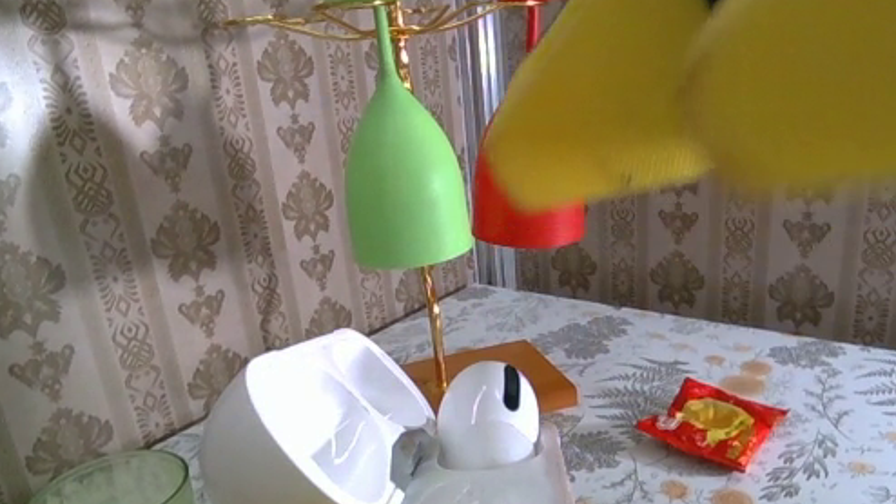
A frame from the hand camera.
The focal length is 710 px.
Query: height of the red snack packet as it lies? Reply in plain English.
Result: It's 0.8 inches tall.
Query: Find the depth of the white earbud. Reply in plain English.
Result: 3.7 inches.
